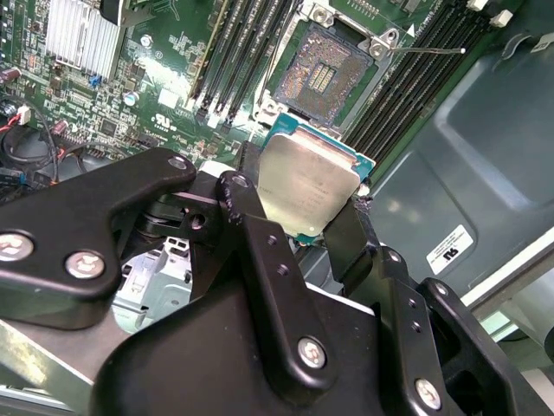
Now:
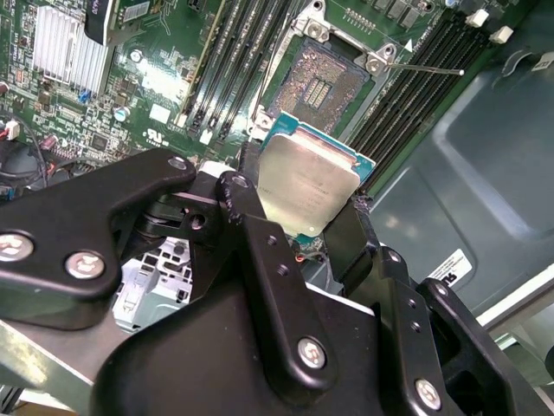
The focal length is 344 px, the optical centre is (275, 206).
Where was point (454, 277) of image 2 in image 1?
[456, 252]
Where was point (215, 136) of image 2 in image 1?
[223, 120]
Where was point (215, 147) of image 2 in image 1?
[222, 131]
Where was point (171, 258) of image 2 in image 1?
[177, 244]
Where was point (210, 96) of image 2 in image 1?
[218, 81]
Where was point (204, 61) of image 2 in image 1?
[213, 45]
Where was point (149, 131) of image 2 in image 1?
[157, 116]
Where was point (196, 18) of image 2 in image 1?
[204, 3]
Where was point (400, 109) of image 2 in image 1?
[402, 94]
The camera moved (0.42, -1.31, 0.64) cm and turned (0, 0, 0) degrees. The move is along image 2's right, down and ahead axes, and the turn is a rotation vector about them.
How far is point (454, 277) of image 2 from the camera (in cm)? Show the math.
In image 1: (456, 252)
Lens distortion: small
Without the rotation = (456, 252) rotated by (0, 0, 0) degrees = (456, 252)
Parallax in y = 252 - 277 = -25 px
Pixels from centre = 252 - 206 = 46 px
Depth = (focal length * move down - pixels from centre * move ahead) / parallax = (344 * (-1.31) - 46 * 0.64) / (-25) = (-450.64 - 29.44) / (-25) = -480.08 / (-25) = 19.2 cm
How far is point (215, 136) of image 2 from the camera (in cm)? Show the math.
In image 1: (223, 120)
Lens distortion: small
Without the rotation = (223, 120) rotated by (0, 0, 0) degrees = (223, 120)
Parallax in y = 120 - 136 = -16 px
Pixels from centre = 120 - 206 = -86 px
Depth = (focal length * move down - pixels from centre * move ahead) / parallax = (344 * (-1.31) - (-86) * 0.64) / (-16) = (-450.64 - (-55.04)) / (-16) = -395.6 / (-16) = 24.7 cm
